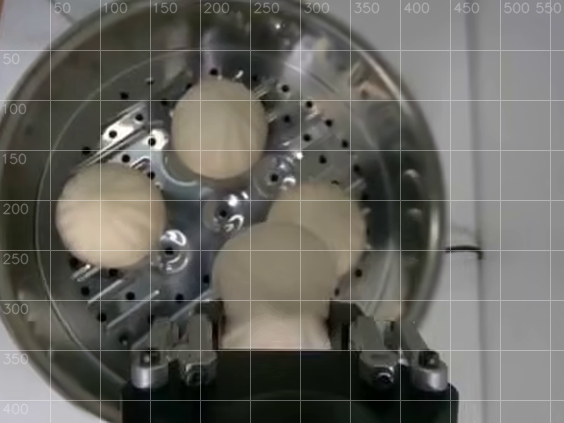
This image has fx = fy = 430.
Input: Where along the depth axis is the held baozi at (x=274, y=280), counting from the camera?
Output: About 229 millimetres
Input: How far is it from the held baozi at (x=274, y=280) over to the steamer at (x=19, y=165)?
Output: About 188 millimetres
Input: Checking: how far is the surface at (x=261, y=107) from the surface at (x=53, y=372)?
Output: About 226 millimetres
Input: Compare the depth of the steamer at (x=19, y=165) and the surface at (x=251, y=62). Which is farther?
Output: The surface at (x=251, y=62)
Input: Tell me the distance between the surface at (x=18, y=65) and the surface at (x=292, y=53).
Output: About 354 millimetres
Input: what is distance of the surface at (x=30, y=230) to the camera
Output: About 290 millimetres
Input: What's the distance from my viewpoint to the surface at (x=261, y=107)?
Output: About 328 millimetres
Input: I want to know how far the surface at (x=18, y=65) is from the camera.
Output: About 484 millimetres
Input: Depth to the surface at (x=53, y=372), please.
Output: About 224 millimetres
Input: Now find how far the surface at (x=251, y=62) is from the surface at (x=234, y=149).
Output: About 89 millimetres
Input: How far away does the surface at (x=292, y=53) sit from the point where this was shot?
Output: About 343 millimetres
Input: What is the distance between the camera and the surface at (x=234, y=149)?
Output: About 317 millimetres
